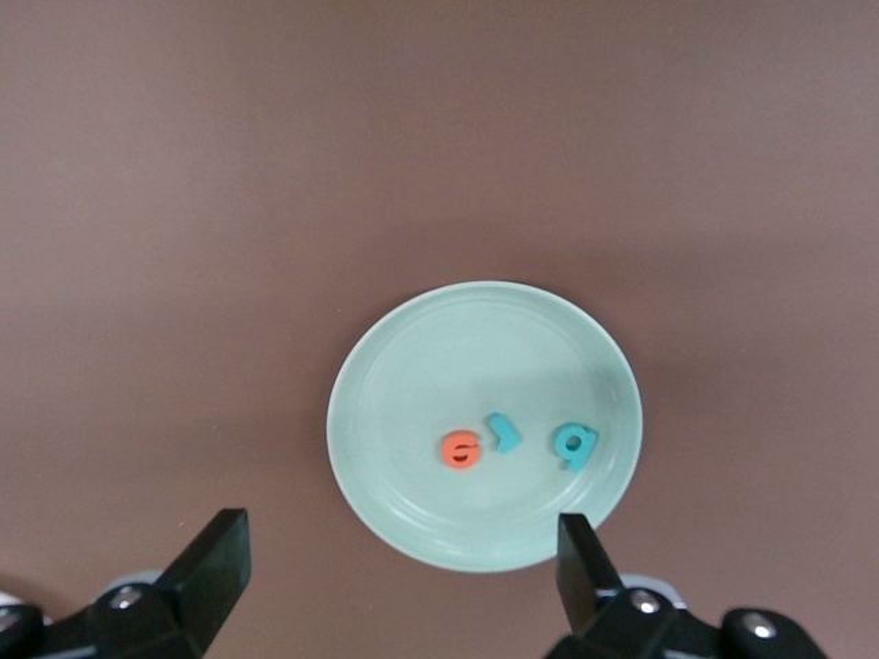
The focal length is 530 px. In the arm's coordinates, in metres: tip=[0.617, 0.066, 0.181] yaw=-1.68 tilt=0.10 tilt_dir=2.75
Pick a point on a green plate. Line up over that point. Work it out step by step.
Green plate: at (412, 378)
Where the gripper would land: (431, 362)
Gap right in the image: about -0.013 m
Gap up in the image: about -0.010 m
Image right, in the arm's axes = (cos(yaw), sin(yaw)) = (cos(-1.68), sin(-1.68)) = (-0.109, -0.994)
Image up, in the arm's axes = (-sin(yaw), cos(yaw)) = (0.994, -0.109)
Move = gap right * image right + gap up * image up = -0.013 * (-0.109, -0.994) + (-0.010) * (0.994, -0.109) = (-0.009, 0.014) m
Goal = tip + move = (0.617, 0.066) + (-0.009, 0.014) = (0.608, 0.080) m
Length of the move = sqrt((-0.009)^2 + 0.014^2) = 0.017 m
Lined up before the move (within 0.02 m)? 0.017 < 0.02, so yes
